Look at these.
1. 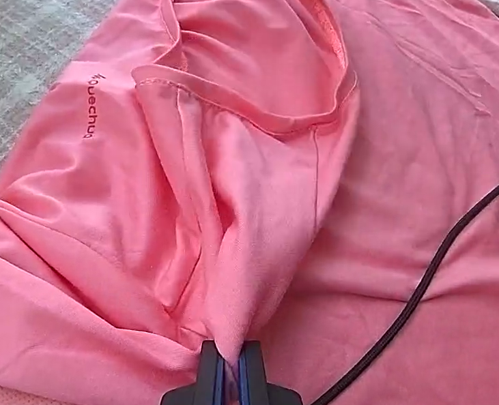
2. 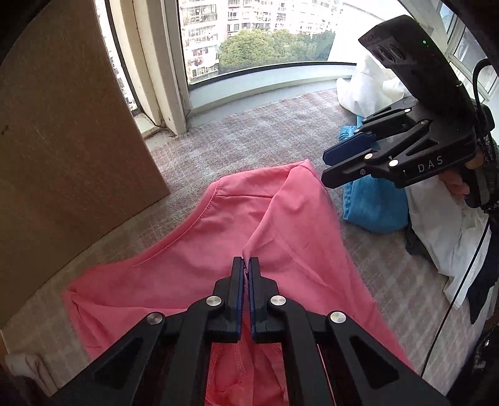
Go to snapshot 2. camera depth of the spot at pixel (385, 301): 16.2 cm
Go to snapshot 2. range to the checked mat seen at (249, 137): 24.4 cm
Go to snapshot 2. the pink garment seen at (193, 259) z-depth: 16.5 cm
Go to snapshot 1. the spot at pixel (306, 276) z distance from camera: 17.3 cm
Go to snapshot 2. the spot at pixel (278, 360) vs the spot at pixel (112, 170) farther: the spot at pixel (112, 170)
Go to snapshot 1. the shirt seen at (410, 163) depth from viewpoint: 21.4 cm
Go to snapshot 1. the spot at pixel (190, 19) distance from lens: 20.1 cm
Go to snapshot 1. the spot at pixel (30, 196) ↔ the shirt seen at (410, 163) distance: 18.3 cm
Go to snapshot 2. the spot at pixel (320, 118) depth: 27.2 cm
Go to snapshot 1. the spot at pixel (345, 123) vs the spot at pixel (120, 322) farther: the spot at pixel (345, 123)
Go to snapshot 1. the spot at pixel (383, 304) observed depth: 17.6 cm
